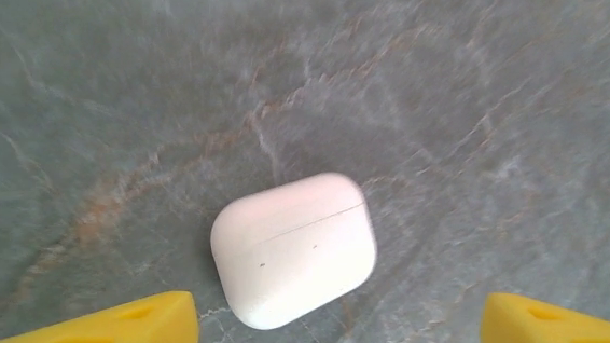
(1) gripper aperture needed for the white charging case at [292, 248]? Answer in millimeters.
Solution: Best guess: 58 millimeters.
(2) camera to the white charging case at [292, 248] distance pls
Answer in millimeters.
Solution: About 140 millimeters from the camera.
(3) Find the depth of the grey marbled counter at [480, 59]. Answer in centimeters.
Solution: 24.6 centimeters or so.
